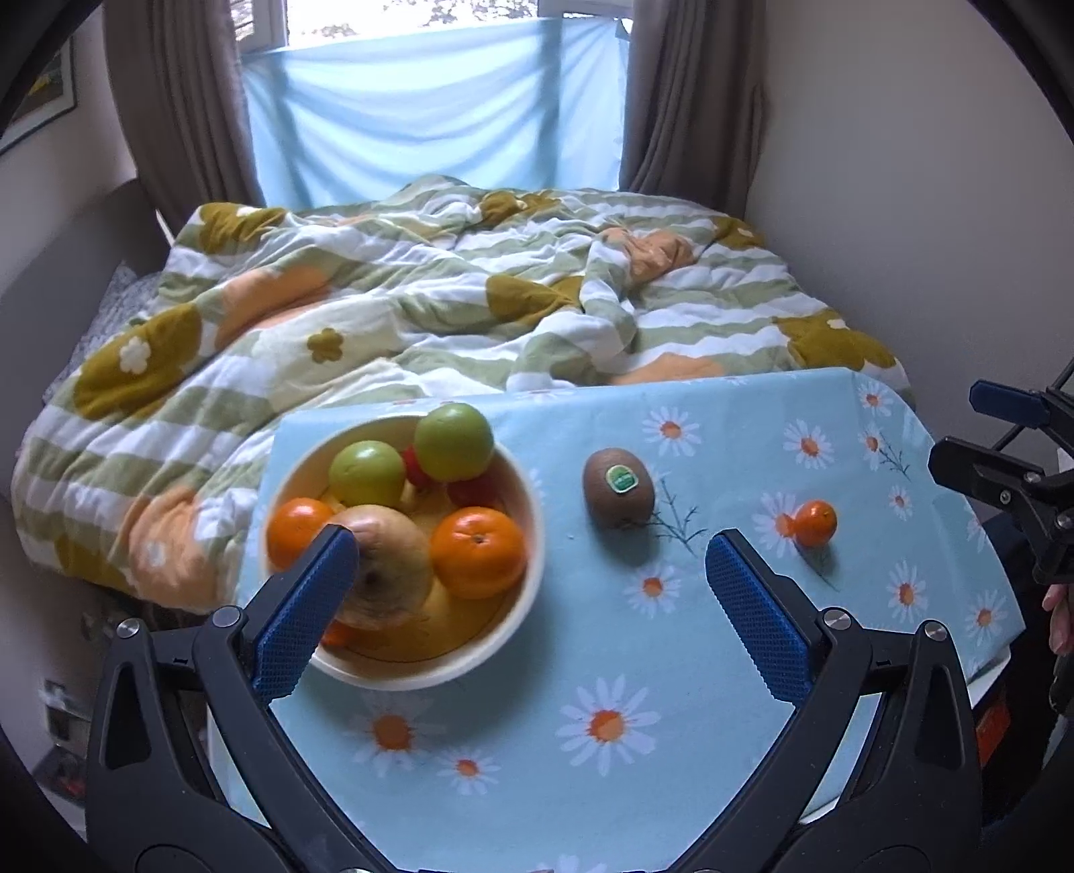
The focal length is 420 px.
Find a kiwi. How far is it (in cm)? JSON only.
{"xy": [617, 483], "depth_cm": 27.4}
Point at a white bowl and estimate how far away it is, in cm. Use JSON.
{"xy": [411, 656], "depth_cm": 21.8}
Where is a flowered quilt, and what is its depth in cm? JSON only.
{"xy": [442, 289], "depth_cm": 71.7}
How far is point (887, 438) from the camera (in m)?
0.338
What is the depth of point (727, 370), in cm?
59.4
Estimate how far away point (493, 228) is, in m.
1.003
